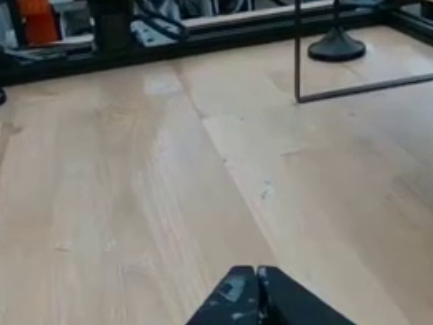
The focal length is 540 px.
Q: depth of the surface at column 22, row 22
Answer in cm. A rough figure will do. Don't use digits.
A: two hundred fifty-seven centimetres
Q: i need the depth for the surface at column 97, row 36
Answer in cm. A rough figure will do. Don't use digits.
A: sixty-nine centimetres
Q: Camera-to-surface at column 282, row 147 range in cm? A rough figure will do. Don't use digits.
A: forty-six centimetres
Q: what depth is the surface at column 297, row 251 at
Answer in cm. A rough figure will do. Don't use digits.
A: thirty-three centimetres
